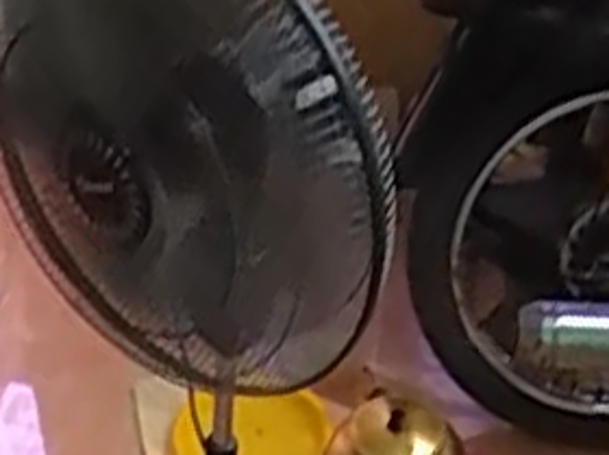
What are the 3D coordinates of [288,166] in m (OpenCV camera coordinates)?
(-0.013, -0.046, 1.090)

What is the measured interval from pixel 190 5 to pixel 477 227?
38.23 inches

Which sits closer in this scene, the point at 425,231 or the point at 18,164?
the point at 18,164

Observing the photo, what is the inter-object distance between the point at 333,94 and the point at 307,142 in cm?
4.0

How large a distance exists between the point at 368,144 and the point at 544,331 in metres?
0.860

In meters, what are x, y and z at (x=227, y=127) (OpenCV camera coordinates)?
(-0.061, -0.078, 1.124)

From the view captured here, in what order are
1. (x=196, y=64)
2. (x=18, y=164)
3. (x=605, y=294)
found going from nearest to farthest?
(x=196, y=64) < (x=18, y=164) < (x=605, y=294)

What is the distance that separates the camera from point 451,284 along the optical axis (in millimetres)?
1983

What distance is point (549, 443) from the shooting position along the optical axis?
75.80 inches

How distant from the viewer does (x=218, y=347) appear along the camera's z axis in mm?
1301

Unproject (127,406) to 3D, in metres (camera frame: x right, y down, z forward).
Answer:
(-0.257, 0.258, 2.046)

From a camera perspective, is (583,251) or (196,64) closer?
(196,64)

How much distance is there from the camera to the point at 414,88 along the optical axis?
80.04 inches

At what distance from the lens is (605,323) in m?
1.747

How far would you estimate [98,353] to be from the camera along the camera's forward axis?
211.6 centimetres

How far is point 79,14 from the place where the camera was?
1.120 m

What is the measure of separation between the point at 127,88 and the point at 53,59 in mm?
125

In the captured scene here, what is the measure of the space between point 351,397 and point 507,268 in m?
0.277

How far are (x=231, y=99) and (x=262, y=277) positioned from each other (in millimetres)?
156

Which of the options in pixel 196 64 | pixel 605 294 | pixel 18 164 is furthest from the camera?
pixel 605 294

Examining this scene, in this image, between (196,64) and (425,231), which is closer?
(196,64)

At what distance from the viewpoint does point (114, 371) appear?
209.4 cm

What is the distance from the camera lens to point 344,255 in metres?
1.081
